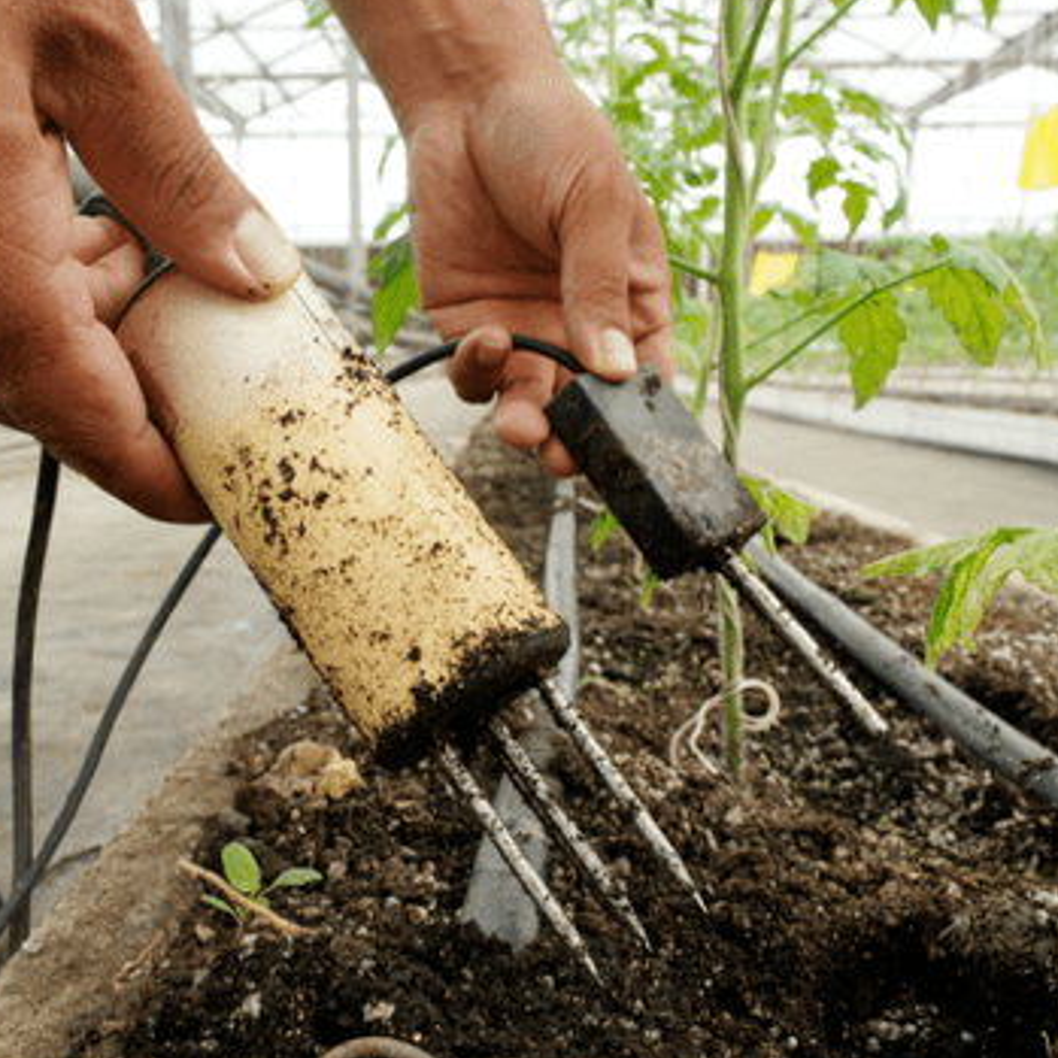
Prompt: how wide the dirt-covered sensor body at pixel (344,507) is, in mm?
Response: ~63 millimetres

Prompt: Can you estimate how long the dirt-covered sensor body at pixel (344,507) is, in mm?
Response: ~159 millimetres

